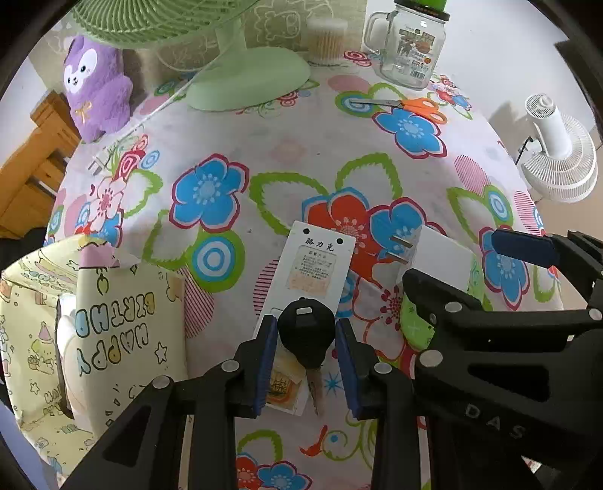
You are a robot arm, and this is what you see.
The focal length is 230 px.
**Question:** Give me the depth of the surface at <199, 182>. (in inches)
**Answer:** 7.4

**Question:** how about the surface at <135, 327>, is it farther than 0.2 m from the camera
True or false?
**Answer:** false

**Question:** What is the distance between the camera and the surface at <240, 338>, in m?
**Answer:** 0.152

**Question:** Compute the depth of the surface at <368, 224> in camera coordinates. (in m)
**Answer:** 0.174

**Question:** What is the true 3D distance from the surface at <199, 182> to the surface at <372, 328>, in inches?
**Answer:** 7.5

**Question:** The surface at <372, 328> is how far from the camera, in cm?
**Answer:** 15.3

